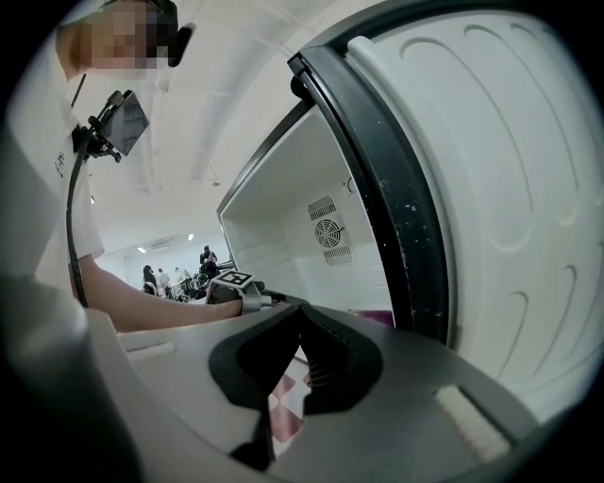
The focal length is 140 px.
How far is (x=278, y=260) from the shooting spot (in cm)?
50.2

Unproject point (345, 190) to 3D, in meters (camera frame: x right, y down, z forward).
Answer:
(0.112, -0.126, 0.351)

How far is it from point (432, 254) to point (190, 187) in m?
4.771

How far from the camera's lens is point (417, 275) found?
68mm

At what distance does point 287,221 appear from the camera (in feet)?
1.699

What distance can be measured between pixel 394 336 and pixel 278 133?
24.9 cm

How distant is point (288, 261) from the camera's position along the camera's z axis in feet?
1.737

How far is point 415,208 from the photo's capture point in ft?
0.206

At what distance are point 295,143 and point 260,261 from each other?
36.1 centimetres

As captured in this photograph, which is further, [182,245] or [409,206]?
[182,245]

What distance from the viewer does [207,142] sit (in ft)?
8.227

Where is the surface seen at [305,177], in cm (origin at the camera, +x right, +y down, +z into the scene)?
(0.6, -13.6, 30.5)

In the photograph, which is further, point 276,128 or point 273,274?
point 273,274

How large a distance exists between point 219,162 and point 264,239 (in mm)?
3962

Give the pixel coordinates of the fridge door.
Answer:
(500, 180)

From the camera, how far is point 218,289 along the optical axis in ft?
0.738

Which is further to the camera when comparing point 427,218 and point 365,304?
point 365,304

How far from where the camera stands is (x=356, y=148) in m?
0.080
